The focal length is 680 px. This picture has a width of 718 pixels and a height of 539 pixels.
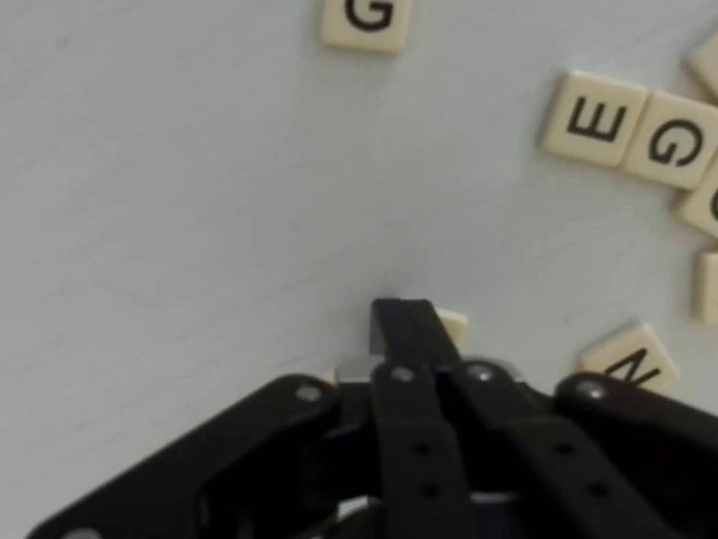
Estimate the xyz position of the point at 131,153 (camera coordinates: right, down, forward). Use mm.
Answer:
(-54, -28, 157)

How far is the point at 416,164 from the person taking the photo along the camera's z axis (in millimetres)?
162

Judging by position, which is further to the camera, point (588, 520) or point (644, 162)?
point (644, 162)

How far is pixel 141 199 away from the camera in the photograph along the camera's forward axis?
0.528 ft

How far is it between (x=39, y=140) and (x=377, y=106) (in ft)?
0.263

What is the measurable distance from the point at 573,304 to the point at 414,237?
4.4 cm

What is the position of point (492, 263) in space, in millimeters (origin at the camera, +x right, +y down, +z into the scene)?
(33, -2, 173)

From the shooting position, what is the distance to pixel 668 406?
123mm

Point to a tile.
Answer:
(455, 324)

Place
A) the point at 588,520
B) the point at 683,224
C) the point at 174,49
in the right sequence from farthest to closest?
the point at 683,224
the point at 174,49
the point at 588,520

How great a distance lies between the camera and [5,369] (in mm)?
176

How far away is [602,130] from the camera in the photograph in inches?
6.25

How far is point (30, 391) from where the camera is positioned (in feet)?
0.585

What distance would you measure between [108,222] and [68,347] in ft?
0.125

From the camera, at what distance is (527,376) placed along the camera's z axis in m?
0.185

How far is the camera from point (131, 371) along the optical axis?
178 millimetres

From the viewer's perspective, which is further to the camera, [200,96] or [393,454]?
[200,96]

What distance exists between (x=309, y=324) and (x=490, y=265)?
4.8 centimetres
